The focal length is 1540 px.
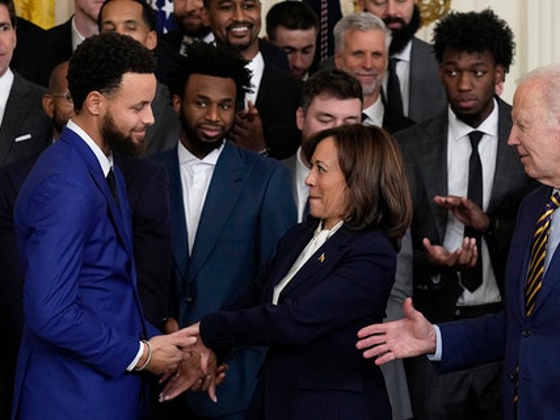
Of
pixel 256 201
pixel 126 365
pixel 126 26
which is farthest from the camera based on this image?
pixel 126 26

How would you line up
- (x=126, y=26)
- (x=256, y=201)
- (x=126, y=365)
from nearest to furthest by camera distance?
(x=126, y=365) → (x=256, y=201) → (x=126, y=26)

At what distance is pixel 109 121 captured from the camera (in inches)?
171

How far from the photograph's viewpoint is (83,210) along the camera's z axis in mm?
4171

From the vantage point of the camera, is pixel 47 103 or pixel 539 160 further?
pixel 47 103

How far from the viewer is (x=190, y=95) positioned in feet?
19.4

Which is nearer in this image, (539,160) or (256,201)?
(539,160)

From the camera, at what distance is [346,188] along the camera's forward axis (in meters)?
4.58

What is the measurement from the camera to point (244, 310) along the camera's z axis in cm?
455

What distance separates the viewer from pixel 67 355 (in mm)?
4295

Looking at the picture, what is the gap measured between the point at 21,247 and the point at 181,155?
1.56 metres

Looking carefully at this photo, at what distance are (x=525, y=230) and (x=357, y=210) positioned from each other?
49 cm

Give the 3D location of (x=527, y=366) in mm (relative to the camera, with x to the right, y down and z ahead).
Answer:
(695, 440, 4348)

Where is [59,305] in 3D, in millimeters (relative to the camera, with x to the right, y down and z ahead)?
(-592, 255, 4131)

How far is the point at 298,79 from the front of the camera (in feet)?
22.9

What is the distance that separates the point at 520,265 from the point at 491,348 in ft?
1.05

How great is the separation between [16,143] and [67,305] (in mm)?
2172

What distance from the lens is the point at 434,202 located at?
19.6 feet

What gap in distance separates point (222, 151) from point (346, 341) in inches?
57.3

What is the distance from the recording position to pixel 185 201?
18.9 feet

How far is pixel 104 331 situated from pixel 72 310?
0.13 m

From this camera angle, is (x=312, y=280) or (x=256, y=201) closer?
(x=312, y=280)

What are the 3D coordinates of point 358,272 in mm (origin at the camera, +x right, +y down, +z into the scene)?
(228, 180, 4476)
